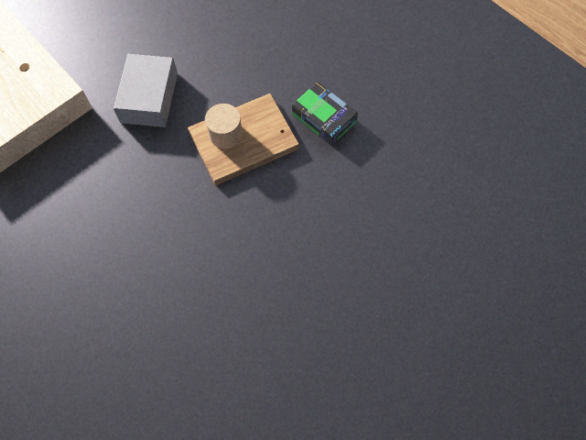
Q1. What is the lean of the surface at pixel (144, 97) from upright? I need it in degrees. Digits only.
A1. 90

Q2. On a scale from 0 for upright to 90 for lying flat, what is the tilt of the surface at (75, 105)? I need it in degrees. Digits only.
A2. 0

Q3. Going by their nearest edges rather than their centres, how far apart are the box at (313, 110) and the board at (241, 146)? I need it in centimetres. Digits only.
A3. 1.2

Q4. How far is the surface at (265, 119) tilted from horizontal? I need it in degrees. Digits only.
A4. 0

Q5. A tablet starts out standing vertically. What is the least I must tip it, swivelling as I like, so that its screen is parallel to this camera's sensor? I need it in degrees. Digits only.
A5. 67

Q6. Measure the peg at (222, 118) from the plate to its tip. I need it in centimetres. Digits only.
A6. 3.0

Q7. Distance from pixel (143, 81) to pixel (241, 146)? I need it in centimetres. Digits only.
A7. 12.6

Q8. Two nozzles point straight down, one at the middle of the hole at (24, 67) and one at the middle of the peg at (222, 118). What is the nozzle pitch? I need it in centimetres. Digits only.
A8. 22.4

